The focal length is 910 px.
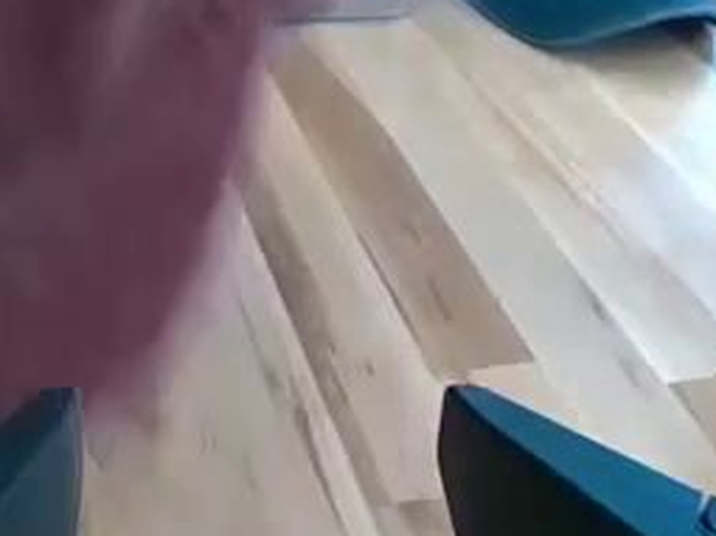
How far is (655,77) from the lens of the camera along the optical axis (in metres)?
0.559

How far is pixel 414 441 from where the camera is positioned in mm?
324

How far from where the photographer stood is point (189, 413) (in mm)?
311

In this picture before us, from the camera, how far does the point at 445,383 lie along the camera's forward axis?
348mm

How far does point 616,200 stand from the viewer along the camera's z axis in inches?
18.00

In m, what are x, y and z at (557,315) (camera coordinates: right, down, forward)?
(0.078, 0.019, 0.389)

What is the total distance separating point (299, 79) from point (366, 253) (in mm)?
138

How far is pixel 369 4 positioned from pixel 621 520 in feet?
1.663

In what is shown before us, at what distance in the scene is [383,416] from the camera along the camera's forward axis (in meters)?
0.328

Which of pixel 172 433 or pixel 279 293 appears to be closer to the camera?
pixel 172 433

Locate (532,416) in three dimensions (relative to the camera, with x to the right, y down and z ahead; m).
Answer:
(0.018, 0.016, 0.100)

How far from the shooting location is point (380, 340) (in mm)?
357

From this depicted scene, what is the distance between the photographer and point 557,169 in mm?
469

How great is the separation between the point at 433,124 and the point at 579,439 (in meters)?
0.397

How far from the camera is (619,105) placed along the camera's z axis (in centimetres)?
52.7

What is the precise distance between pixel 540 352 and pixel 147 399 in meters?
0.154

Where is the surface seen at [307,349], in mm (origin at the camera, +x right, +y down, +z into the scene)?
(-20, 31, 345)

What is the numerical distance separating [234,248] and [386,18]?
0.786ft

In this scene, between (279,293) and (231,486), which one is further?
(279,293)

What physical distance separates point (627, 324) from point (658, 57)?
0.247 metres
